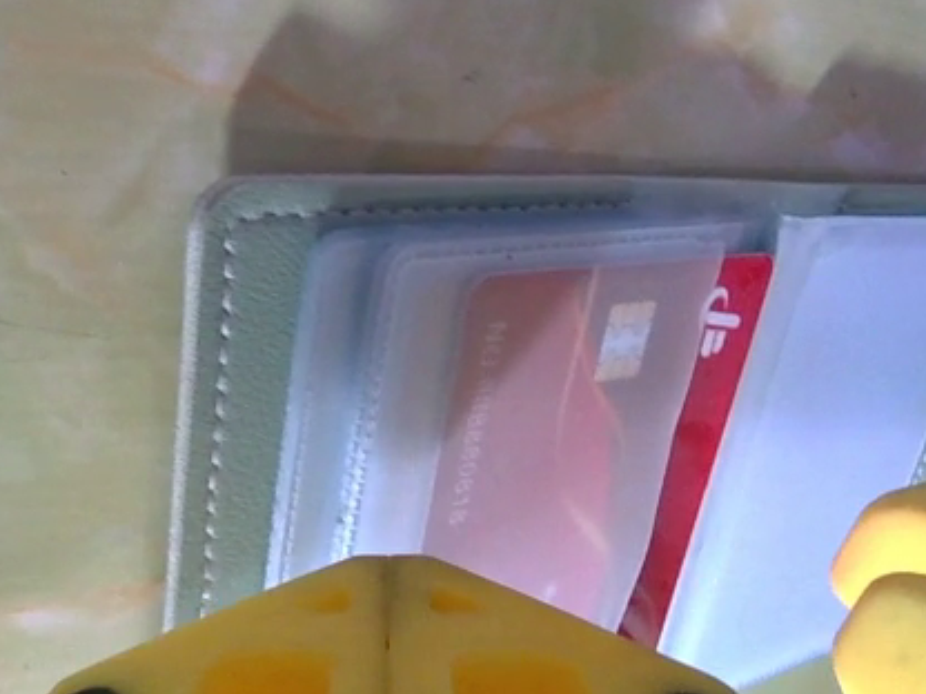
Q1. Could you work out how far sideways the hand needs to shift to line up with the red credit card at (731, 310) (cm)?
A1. right: 4.7 cm

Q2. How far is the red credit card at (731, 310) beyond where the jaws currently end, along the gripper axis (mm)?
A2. around 35 mm

